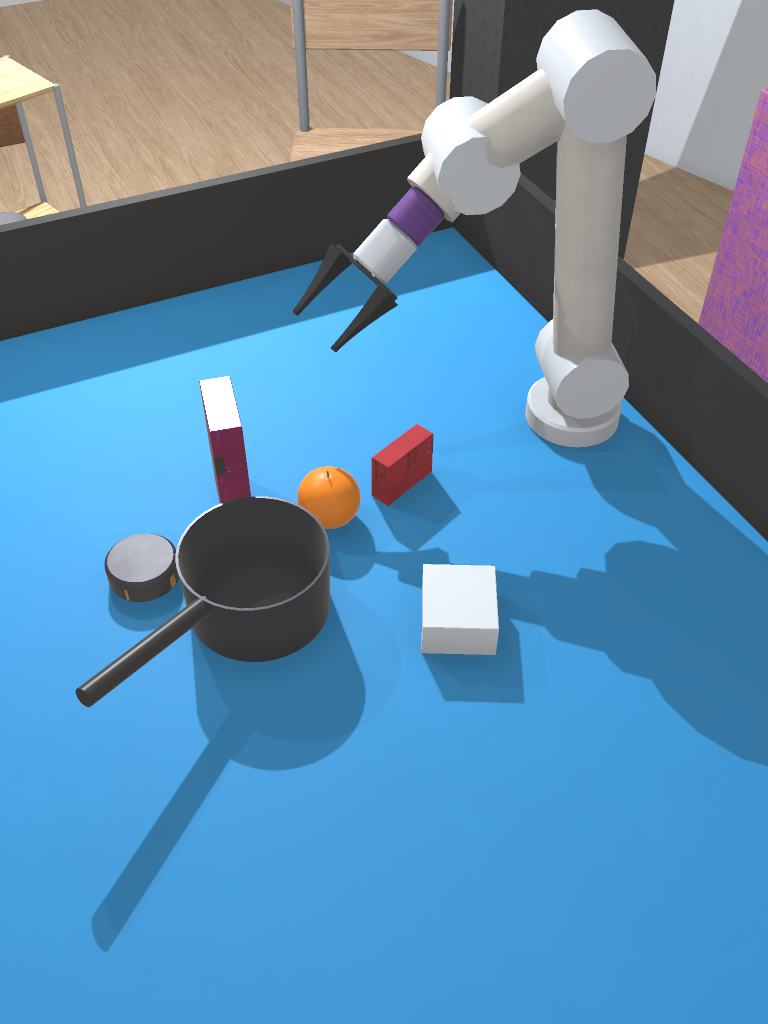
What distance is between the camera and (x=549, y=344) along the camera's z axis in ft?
4.43

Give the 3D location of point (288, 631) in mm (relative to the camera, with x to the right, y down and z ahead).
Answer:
(-104, 131, 1111)

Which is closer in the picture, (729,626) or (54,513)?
(729,626)

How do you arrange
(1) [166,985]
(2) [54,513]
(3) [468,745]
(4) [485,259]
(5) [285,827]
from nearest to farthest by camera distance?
(1) [166,985]
(5) [285,827]
(3) [468,745]
(2) [54,513]
(4) [485,259]

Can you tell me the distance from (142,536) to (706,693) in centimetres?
67.3

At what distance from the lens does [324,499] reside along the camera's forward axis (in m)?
1.23

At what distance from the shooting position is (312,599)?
110.7 centimetres

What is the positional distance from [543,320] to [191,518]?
2.151 feet

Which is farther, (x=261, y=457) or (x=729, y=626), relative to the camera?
(x=261, y=457)

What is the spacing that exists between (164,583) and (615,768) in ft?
1.79

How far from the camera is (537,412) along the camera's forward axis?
1.38m

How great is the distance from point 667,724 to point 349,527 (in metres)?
0.45

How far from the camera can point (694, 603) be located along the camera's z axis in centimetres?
119.5

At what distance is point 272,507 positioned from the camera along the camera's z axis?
3.905ft

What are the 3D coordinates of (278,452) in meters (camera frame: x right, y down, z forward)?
(-0.143, -0.081, 1.377)

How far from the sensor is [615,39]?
3.360 ft

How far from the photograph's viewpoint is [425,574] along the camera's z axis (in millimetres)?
1162
